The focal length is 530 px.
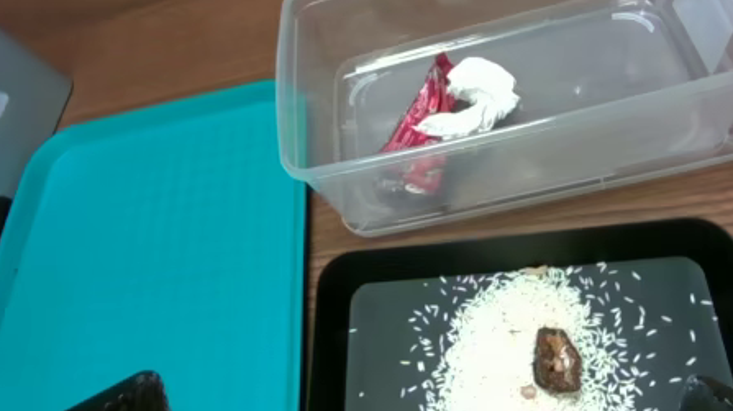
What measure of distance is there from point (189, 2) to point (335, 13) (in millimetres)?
288

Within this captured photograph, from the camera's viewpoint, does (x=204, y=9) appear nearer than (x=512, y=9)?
No

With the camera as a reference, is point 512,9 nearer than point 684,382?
No

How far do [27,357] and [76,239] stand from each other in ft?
0.354

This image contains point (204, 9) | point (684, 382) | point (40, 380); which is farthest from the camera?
point (204, 9)

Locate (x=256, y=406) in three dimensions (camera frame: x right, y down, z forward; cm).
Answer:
(-7.7, 14.4, 38.7)

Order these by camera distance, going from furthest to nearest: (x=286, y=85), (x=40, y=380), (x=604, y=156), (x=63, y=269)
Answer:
(x=63, y=269), (x=40, y=380), (x=286, y=85), (x=604, y=156)

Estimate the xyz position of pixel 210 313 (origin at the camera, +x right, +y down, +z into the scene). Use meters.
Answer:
(-0.122, 0.086, 0.436)

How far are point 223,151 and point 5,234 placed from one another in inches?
8.56

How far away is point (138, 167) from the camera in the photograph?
54.0 centimetres

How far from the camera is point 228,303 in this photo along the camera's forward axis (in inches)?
17.14

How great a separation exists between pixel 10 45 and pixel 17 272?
23.5 centimetres

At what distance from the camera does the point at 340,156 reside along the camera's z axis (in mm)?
467

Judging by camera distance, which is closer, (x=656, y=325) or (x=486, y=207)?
(x=656, y=325)

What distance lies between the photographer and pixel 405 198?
1.292 feet

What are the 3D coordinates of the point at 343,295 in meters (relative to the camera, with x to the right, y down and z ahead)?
(-0.016, 0.067, 0.397)

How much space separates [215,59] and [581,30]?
376 millimetres

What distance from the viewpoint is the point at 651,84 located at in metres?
0.403

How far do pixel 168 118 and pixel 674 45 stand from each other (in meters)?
0.476

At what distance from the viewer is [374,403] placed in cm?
36.0

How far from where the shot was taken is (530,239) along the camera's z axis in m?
0.353

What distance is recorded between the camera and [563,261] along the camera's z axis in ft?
1.181

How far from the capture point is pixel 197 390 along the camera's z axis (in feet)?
1.337
